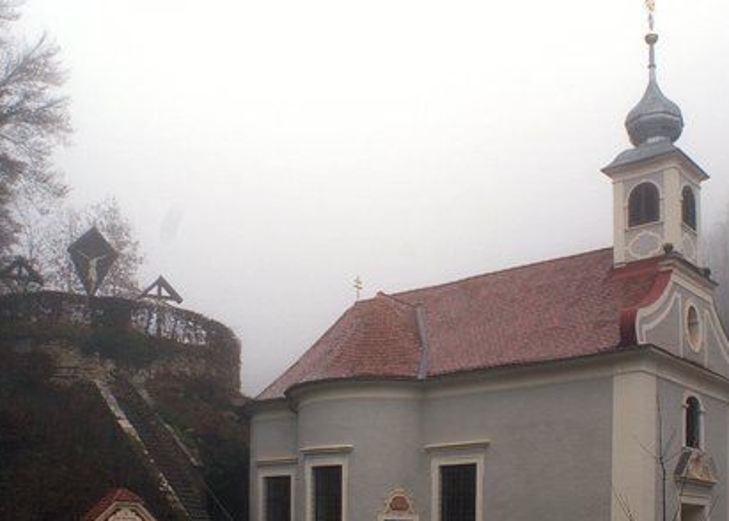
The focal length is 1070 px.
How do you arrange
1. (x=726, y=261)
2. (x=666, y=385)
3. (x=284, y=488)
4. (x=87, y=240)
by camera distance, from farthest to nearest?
(x=726, y=261)
(x=87, y=240)
(x=284, y=488)
(x=666, y=385)

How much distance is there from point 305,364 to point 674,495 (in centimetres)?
1098

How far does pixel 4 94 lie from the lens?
40.1 metres

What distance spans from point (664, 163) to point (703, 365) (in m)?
4.97

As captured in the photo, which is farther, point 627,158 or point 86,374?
point 86,374

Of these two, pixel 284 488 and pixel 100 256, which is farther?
pixel 100 256

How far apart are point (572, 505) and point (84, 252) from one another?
22.5m

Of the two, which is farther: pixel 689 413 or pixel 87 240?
pixel 87 240

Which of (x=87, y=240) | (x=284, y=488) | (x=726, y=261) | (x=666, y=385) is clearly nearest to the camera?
(x=666, y=385)

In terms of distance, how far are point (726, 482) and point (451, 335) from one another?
785 cm

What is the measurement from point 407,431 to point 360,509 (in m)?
2.25

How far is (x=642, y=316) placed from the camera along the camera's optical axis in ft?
76.6

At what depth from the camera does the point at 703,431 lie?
2562 centimetres

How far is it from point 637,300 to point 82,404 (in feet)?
52.4

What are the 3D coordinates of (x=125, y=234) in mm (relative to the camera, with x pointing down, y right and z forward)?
(-1284, -11999, 53940)

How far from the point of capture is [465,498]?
25.9 m

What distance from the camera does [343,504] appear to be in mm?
26347

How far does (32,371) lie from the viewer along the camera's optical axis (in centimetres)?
3235

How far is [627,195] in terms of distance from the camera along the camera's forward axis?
26.7 m

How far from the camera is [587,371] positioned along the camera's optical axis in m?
23.8

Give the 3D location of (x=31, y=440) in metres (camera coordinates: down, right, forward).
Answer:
(4.78, -8.84, 28.46)

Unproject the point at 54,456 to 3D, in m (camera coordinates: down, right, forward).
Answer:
(5.07, -8.02, 27.73)

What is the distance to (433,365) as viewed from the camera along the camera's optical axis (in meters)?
27.3
